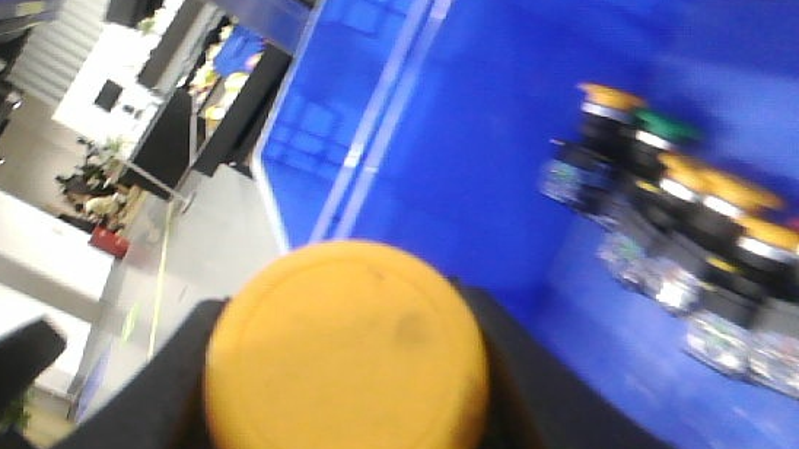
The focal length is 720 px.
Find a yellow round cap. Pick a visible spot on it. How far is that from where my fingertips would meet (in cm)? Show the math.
Where the fingertips would meet: pixel (346, 346), depth ≈ 11.7 cm
Yellow round cap: pixel (347, 384), depth ≈ 8.9 cm
Ahead = object depth - fingertip depth = 8.9 - 11.7 = -2.8 cm
Right of the fingertips ≈ -0.1 cm
Down from the fingertips ≈ -0.3 cm
Straight-line distance = √(ahead² + right² + down²) = √((-2.8)² + (-0.1)² + (-0.3)²) = 2.8 cm
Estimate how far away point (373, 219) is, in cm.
48.5
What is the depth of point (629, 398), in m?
0.42
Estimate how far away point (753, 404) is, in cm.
34.6
